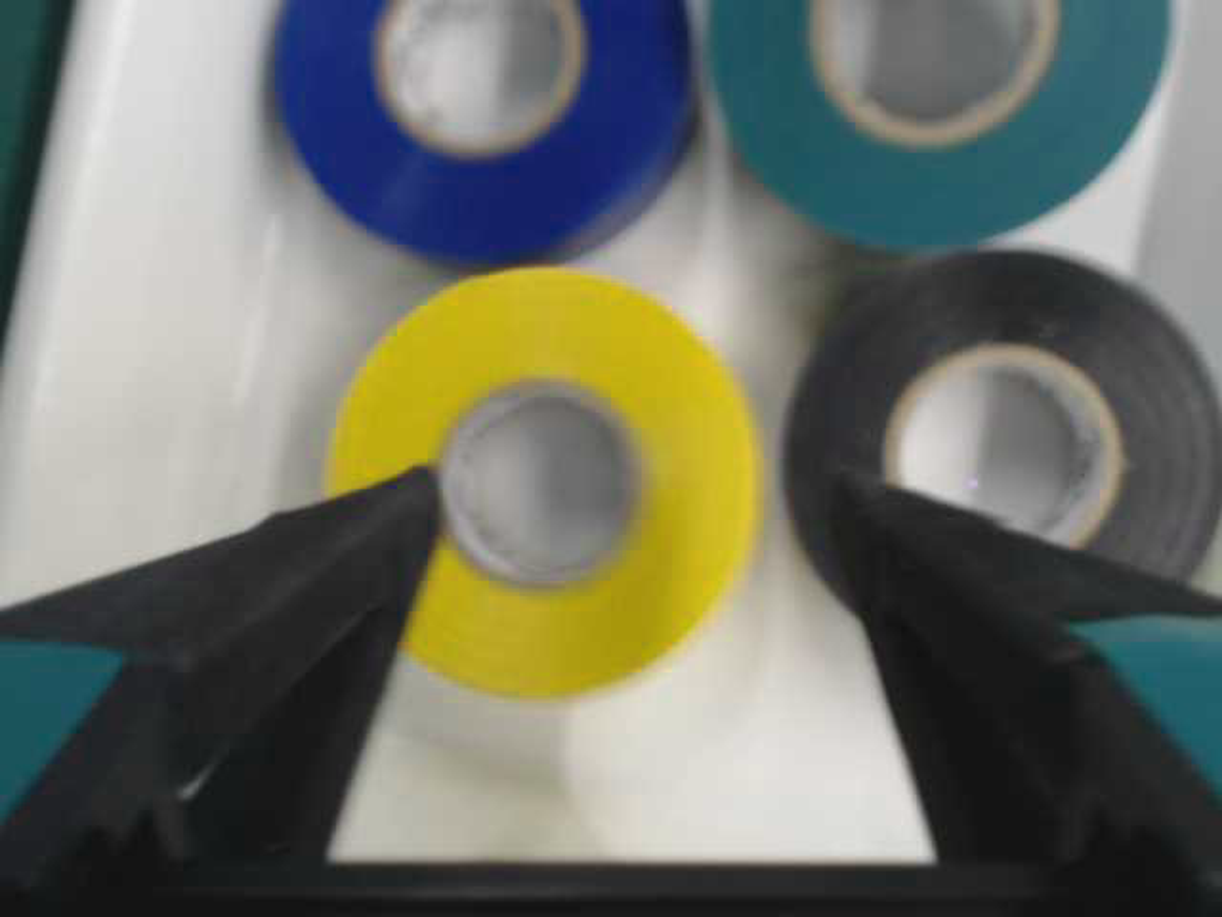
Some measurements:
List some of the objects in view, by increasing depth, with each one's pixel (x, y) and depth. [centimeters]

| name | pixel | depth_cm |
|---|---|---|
| blue tape roll | [1102, 71] | 18.5 |
| black tape roll | [1161, 514] | 18.7 |
| yellow tape roll | [690, 530] | 19.8 |
| blue tape roll | [623, 128] | 20.2 |
| white tray | [191, 321] | 21.3 |

